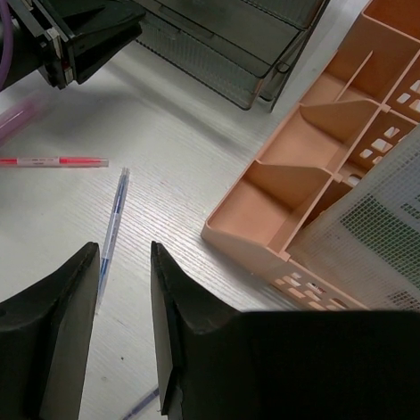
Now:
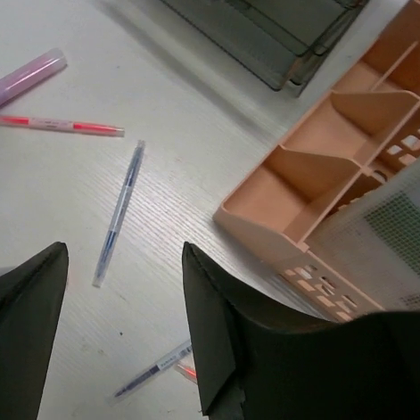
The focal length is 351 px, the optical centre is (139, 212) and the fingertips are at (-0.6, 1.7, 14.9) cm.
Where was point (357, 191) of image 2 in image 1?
[332, 197]
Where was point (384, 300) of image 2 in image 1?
[372, 299]
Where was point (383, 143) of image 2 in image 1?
[350, 149]
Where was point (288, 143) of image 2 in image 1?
[264, 157]
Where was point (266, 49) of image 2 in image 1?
[230, 73]
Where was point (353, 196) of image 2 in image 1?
[331, 202]
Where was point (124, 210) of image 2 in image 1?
[115, 236]
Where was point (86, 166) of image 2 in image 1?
[75, 197]
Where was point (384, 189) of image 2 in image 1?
[354, 193]
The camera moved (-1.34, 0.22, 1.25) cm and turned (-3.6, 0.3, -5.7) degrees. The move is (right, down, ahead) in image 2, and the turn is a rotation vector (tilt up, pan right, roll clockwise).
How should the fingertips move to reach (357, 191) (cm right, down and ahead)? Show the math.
In image 1: (332, 197)
Lens distortion: small
With the camera's turn undone = (332, 197) rotated by (3.6, -0.3, 5.7) degrees = (332, 194)
Shift in x = 332 - 357 = -25 px
Pixels from centre = 332 - 139 = 193 px
Depth = (focal length × move right - pixels from centre × move ahead) / shift = (351 × (-1.34) - 193 × 1.25) / (-25) = (-470.34 - 241.25) / (-25) = -711.59 / (-25) = 28.5 cm
Right of the camera ≈ 18.0 cm
Down from the camera ≈ -1.7 cm
From the fingertips = (right, down, depth) - fingertips = (18.0, -1.7, 28.5) - (-0.6, 1.7, 14.9) = (18.6, -3.4, 13.6) cm
Would the fingertips close on that exact spot? no
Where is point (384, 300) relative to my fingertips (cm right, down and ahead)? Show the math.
In image 1: (372, 299)
Lens distortion: small
With the camera's turn undone = (372, 299) rotated by (3.6, -0.3, 5.7) degrees = (357, 298)
Shift in x = 357 - 384 = -27 px
Pixels from centre = 357 - 139 = 218 px
Depth = (focal length × move right - pixels from centre × move ahead) / shift = (351 × (-1.34) - 218 × 1.25) / (-27) = (-470.34 - 272.5) / (-27) = -742.84 / (-27) = 27.5 cm
Right of the camera ≈ 19.5 cm
Down from the camera ≈ 7.0 cm
From the fingertips = (right, down, depth) - fingertips = (19.5, 7.0, 27.5) - (-0.6, 1.7, 14.9) = (20.1, 5.3, 12.6) cm
Would the fingertips close on that exact spot? no
